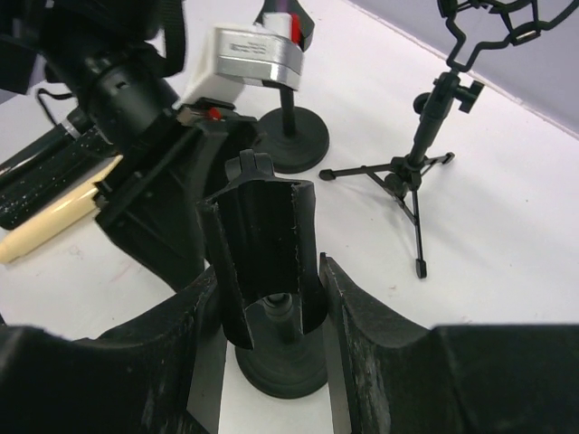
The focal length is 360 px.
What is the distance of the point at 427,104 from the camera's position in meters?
0.301

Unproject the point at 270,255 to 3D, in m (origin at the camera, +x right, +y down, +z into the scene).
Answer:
(-0.007, 0.012, 0.116)

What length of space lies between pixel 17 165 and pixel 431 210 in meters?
0.555

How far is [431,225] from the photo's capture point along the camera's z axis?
0.441 m

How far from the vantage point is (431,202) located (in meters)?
0.456

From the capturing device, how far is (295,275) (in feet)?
0.388

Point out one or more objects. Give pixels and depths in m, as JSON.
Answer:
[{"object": "empty black clip", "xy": [267, 231], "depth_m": 0.114}, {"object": "shock mount", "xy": [425, 159], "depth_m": 0.386}, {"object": "cream microphone", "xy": [50, 228], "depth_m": 0.439}]

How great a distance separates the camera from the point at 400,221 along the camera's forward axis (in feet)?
1.463

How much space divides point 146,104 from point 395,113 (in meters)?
0.397

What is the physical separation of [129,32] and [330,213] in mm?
304

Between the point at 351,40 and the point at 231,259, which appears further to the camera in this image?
the point at 351,40

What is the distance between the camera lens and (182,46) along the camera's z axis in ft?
0.756

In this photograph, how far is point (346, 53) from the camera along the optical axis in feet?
1.918

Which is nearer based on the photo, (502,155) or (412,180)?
(412,180)

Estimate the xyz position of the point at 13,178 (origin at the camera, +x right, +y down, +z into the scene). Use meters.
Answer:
(-0.380, -0.055, 0.478)

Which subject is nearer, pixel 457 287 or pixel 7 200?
pixel 457 287

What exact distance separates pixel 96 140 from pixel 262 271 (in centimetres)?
46.8

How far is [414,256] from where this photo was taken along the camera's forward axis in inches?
16.75
